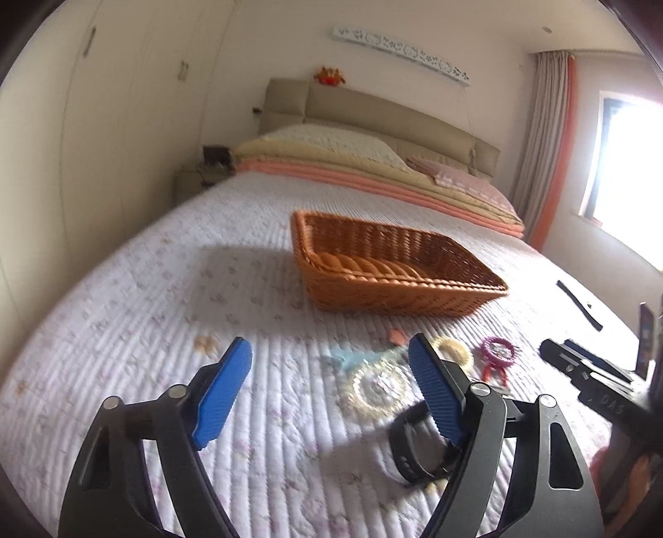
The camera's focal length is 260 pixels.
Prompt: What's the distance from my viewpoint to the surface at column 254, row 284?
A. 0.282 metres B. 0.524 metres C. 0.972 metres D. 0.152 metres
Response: A. 0.282 metres

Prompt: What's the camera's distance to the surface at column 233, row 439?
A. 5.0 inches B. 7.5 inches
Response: A. 5.0 inches

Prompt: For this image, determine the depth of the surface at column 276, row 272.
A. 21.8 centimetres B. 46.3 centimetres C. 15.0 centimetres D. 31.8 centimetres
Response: D. 31.8 centimetres

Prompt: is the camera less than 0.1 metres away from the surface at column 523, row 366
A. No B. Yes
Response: A. No

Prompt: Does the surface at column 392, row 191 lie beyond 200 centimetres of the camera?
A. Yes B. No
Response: B. No

